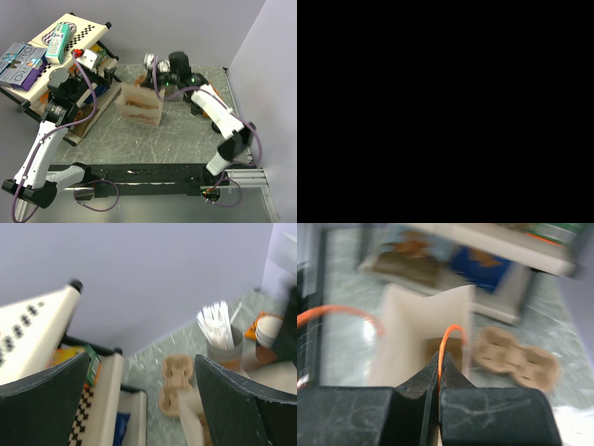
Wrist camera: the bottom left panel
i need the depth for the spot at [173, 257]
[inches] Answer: 24.6 in
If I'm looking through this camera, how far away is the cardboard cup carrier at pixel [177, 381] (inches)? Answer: 22.6 in
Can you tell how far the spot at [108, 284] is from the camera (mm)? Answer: 578 mm
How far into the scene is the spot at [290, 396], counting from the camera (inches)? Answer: 2.6 in
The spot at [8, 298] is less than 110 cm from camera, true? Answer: Yes
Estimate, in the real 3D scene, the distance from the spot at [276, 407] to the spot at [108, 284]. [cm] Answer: 57.7 cm
